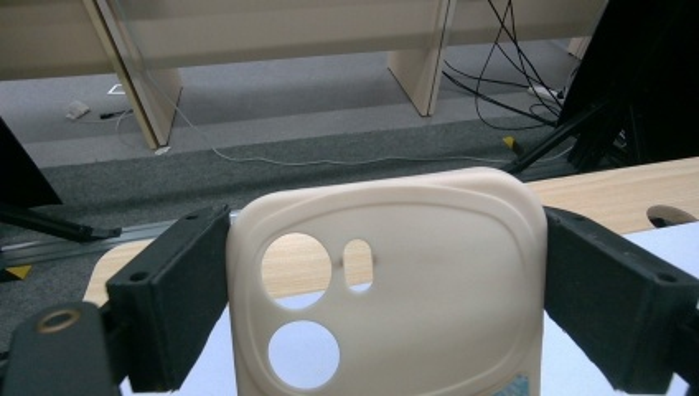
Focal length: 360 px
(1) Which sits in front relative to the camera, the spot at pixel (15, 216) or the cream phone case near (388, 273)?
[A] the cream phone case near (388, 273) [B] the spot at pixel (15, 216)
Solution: A
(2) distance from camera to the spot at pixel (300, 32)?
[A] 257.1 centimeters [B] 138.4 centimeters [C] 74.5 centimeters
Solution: B
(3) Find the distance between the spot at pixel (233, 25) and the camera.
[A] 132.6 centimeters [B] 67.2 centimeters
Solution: A
